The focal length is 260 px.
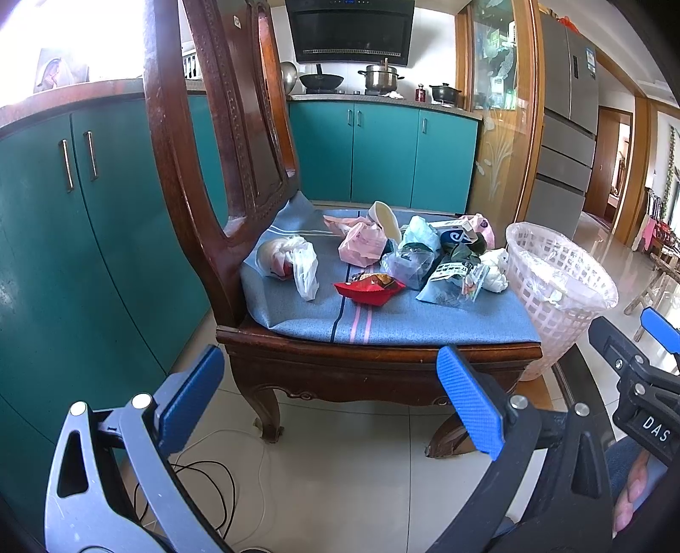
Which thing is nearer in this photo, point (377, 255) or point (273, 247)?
point (273, 247)

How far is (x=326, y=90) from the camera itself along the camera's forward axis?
1508mm

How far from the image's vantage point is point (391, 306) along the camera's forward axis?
32.5cm

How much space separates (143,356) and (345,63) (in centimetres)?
219.1

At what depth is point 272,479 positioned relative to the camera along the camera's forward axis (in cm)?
44.4

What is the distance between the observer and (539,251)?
18.36 inches

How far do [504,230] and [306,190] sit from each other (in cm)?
130.6

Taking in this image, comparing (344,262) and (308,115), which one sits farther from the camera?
(308,115)

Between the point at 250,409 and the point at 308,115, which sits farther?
the point at 308,115

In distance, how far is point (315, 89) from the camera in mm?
1501

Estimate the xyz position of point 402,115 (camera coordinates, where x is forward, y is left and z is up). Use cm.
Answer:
(139.0, -46.4, 100.7)

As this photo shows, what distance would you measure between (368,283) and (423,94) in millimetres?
2071

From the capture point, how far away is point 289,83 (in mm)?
1483

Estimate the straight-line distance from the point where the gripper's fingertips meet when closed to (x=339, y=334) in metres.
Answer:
0.143

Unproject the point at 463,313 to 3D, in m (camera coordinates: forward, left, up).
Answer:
(0.304, -0.174, -0.051)

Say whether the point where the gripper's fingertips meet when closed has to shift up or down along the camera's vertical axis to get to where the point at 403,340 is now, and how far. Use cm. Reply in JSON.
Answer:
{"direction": "down", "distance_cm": 3.6}

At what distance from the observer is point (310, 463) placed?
48.7 centimetres

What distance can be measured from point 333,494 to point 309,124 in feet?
5.947

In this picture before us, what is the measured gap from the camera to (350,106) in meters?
1.405

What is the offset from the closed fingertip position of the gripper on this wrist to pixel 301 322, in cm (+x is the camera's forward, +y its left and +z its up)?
(15.0, 3.0, -1.8)

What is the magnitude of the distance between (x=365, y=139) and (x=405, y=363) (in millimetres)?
1587

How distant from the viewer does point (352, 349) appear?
27.2 cm

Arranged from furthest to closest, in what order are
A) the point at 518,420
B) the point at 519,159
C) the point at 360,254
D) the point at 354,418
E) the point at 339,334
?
the point at 519,159, the point at 354,418, the point at 360,254, the point at 339,334, the point at 518,420

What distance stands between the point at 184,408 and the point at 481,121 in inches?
77.36

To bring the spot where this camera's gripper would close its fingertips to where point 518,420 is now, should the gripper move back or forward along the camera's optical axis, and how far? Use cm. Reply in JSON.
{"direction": "back", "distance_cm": 7.8}

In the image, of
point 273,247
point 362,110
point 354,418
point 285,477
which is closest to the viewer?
point 273,247

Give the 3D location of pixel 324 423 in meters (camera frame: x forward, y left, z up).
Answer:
(0.580, 0.010, -0.373)
